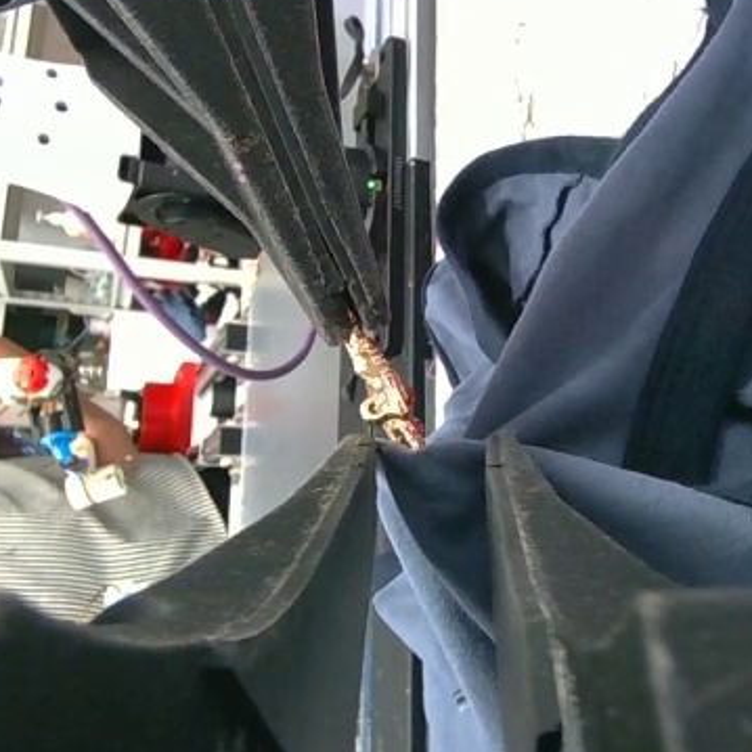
What is the current distance between the fingertips and the cloth at pixel [736, 315]? Give it in millimetres. Return JSON. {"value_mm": 64}
